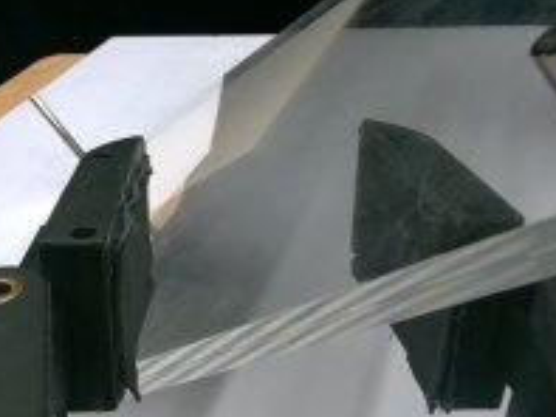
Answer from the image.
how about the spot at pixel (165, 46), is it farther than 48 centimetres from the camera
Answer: yes
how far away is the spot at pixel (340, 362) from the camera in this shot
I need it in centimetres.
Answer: 26.1 centimetres
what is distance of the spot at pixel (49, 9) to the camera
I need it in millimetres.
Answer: 1310 millimetres
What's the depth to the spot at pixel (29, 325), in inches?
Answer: 2.7 inches
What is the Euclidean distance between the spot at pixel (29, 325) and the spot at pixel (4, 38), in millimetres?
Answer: 1542 millimetres
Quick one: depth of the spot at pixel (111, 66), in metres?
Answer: 0.599 metres
